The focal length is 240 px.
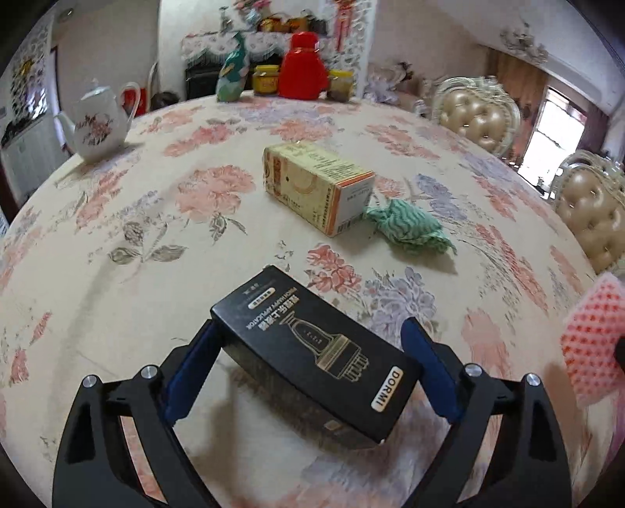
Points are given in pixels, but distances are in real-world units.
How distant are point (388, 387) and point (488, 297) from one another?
16.9 cm

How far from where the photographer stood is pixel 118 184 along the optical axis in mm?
248

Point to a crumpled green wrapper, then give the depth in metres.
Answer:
(408, 226), 0.184 metres

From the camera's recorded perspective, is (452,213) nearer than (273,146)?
No

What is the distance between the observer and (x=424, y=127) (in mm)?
614

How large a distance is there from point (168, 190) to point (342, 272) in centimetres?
21.9

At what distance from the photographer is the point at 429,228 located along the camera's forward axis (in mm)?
187

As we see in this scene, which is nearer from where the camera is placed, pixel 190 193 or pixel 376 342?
pixel 376 342

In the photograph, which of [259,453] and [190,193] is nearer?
[259,453]

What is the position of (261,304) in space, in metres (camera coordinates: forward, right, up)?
(0.096, -0.020, -0.019)

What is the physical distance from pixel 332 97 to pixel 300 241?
69.9 centimetres

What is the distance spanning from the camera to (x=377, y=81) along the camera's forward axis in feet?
8.200

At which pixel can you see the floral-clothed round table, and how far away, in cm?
(116,242), 17.6 cm

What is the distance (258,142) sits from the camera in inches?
13.92

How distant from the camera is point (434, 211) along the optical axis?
264mm

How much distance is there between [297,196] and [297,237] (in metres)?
0.039

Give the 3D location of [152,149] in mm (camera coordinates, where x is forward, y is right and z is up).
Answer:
(328, -284, 192)

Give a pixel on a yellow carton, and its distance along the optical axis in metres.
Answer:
[316,185], 0.189 metres

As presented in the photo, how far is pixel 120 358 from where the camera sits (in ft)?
0.359

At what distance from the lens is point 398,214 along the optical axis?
186 mm
